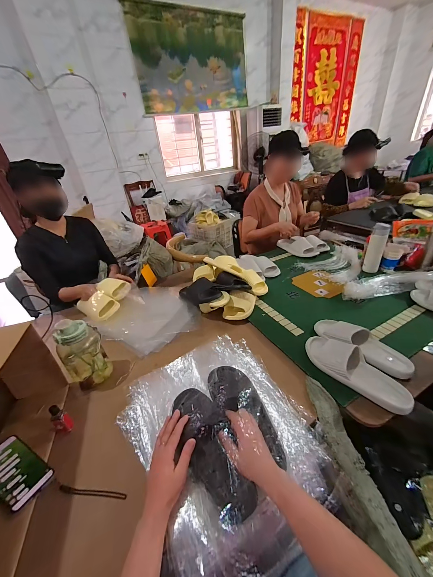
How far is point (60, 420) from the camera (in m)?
0.523
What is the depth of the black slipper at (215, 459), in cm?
46.4
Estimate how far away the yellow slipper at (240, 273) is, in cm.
98.7
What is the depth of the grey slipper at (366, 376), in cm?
59.9
